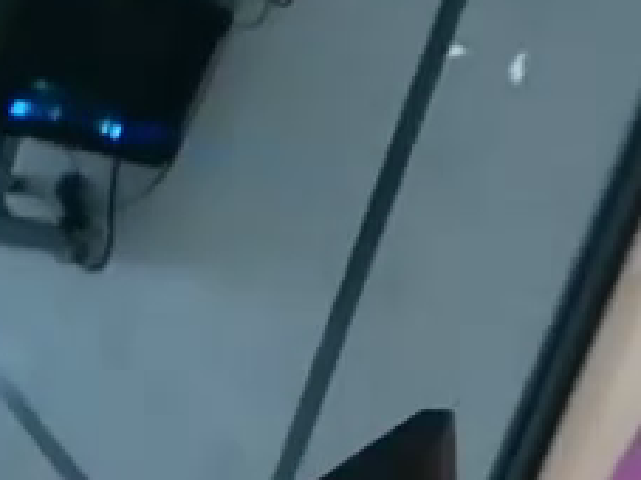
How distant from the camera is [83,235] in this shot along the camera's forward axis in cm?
282.0

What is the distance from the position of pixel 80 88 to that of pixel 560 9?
1282 mm

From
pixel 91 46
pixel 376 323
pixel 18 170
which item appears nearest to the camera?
pixel 376 323

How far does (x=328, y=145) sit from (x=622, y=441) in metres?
1.667

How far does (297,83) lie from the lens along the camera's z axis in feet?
7.280

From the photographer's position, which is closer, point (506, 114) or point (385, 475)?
point (385, 475)

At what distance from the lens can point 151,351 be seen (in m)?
2.544

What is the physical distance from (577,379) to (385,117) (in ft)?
4.939

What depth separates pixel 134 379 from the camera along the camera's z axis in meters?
2.585

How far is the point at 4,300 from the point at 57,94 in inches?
42.46

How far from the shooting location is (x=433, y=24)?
188.3 cm

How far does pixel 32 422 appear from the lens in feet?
9.849

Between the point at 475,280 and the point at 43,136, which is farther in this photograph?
the point at 43,136

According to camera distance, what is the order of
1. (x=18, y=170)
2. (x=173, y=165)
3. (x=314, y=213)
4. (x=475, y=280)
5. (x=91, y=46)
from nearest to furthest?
1. (x=475, y=280)
2. (x=314, y=213)
3. (x=91, y=46)
4. (x=173, y=165)
5. (x=18, y=170)

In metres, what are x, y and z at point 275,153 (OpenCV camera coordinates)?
(-0.091, -0.199, 2.250)

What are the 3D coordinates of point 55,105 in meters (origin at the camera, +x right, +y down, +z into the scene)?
(-0.606, -0.315, 2.437)

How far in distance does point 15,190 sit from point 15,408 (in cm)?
66.6

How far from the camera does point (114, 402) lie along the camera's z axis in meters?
2.645

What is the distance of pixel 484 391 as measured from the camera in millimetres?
1615

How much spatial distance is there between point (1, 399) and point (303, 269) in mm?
1512

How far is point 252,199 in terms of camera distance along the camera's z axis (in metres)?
2.294

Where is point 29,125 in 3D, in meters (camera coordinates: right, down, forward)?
(-0.661, -0.266, 2.431)

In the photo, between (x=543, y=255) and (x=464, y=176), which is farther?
(x=464, y=176)
